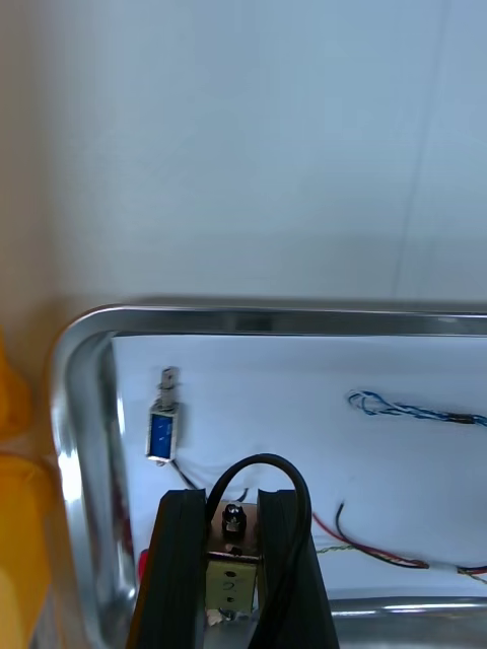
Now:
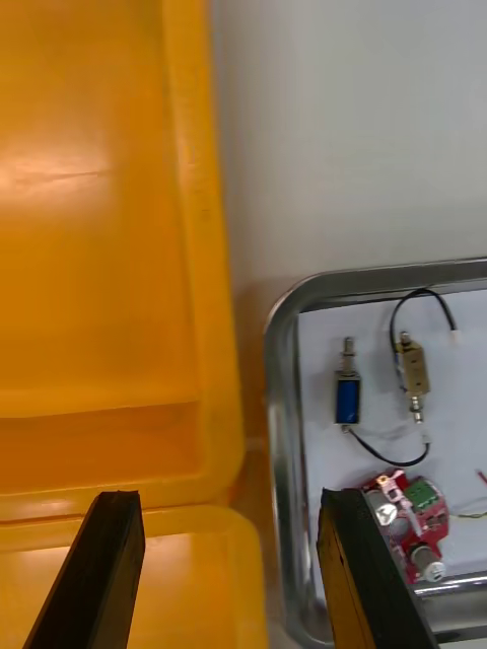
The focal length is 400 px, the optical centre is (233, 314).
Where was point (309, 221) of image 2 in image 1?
[127, 235]
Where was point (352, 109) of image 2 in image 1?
[182, 106]
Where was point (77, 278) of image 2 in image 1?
out of view
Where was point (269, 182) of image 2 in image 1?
[77, 183]
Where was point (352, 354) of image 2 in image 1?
[171, 387]
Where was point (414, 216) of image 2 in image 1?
[252, 243]
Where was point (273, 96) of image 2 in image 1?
[82, 78]
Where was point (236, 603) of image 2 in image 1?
out of view
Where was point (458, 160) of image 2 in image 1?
[309, 185]
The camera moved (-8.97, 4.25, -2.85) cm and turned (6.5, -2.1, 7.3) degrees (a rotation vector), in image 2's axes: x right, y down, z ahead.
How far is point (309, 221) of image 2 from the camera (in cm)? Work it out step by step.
In image 1: (127, 235)
Lens distortion: small
With the camera's turn undone = (127, 235) rotated by (-6.5, 2.1, -7.3) degrees = (138, 294)
Parallax in x = 138 − 309 = -171 px
Pixels from centre = 138 − 233 = -95 px
Depth = (focal length × move right − pixels from centre × move ahead) ÷ parallax = (400 × (-8.97) − (-95) × (-2.85)) ÷ (-171) = (-3588 − 270.75) ÷ (-171) = -3858.75 ÷ (-171) = 22.6 cm
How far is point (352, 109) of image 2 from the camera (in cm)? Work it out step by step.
In image 1: (182, 106)
Lens distortion: small
With the camera's turn undone = (182, 106) rotated by (-6.5, 2.1, -7.3) degrees = (177, 168)
Parallax in x = 177 − 352 = -175 px
Pixels from centre = 177 − 233 = -56 px
Depth = (focal length × move right − pixels from centre × move ahead) ÷ parallax = (400 × (-8.97) − (-56) × (-2.85)) ÷ (-175) = (-3588 − 159.6) ÷ (-175) = -3747.6 ÷ (-175) = 21.4 cm
